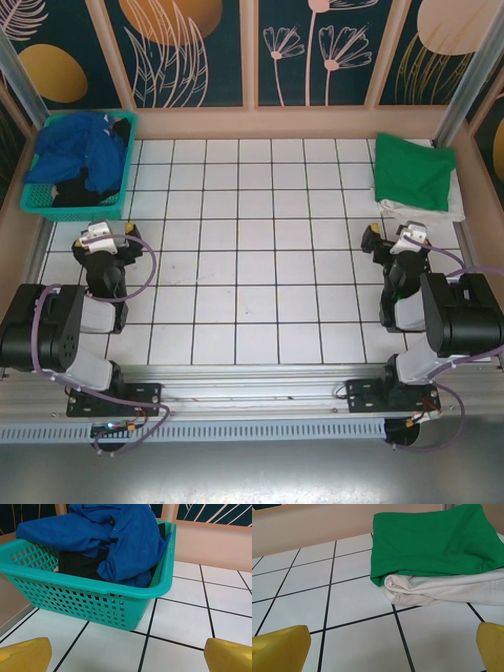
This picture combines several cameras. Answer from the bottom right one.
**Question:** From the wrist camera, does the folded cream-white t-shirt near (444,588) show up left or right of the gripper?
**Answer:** right

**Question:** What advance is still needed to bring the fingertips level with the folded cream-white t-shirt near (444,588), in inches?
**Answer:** ~5.1 inches

